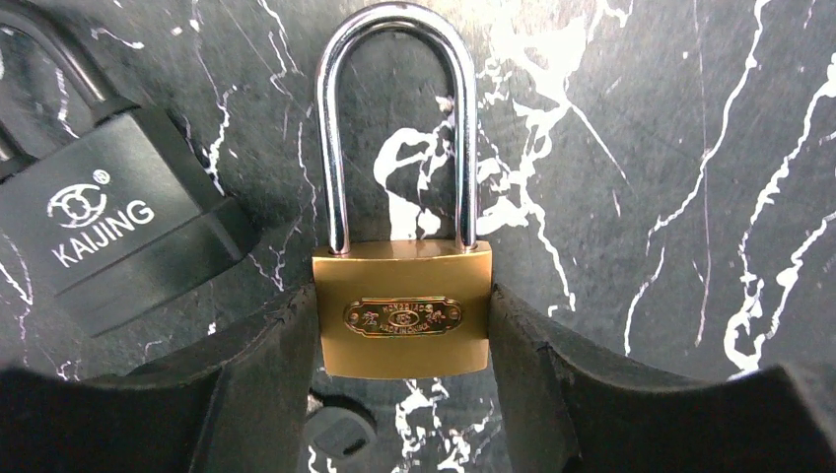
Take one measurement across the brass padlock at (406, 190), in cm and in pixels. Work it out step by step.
True size ~ 4.6 cm
Endpoints: (325, 190), (475, 190)
Size in the image = 475 - 325 = 150 px
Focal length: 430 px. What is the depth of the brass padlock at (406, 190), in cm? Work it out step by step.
Depth = focal length * true size / size in the image = 430 * 4.6 / 150 = 13.2 cm
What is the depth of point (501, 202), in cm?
14.0
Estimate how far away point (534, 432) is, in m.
0.095
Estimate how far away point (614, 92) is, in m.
0.128
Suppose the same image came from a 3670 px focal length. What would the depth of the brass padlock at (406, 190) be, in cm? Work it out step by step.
Depth = focal length * true size / size in the image = 3670 * 4.6 / 150 = 112.5 cm
